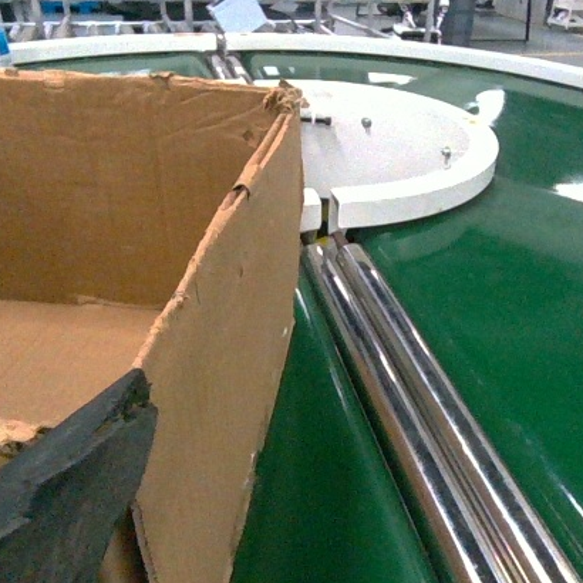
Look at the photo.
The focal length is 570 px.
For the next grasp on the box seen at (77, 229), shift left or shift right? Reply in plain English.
From what I can see, left.
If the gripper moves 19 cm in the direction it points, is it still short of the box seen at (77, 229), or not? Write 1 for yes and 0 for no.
1
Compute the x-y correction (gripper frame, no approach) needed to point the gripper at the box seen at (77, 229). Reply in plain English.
The gripper should go 21.7 cm to the left and 13.2 cm down.
